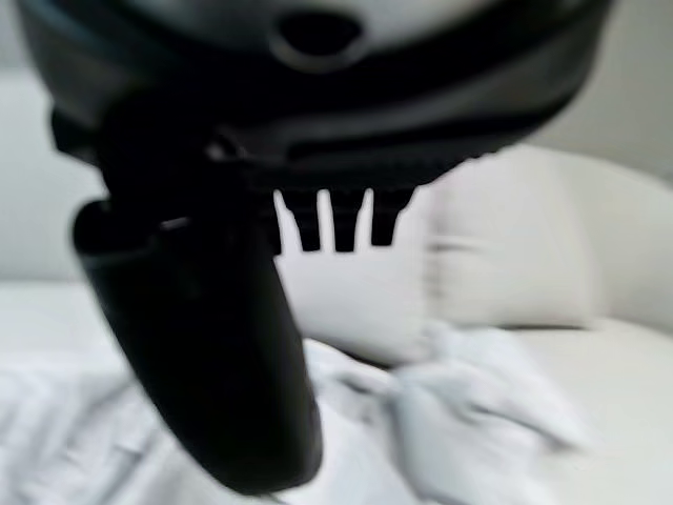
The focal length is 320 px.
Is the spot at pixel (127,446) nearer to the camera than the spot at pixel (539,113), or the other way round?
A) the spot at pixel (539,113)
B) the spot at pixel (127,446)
A
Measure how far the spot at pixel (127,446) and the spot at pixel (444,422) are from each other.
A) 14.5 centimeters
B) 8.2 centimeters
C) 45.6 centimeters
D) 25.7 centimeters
D
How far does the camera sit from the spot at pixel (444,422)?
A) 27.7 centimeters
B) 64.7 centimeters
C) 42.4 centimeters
A
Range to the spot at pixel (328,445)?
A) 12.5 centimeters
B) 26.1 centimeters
B
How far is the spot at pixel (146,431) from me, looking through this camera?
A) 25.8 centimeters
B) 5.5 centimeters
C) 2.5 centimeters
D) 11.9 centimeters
A
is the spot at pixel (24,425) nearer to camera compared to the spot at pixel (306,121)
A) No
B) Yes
A
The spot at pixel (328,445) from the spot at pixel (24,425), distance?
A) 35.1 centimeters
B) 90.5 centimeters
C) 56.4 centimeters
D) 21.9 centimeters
D
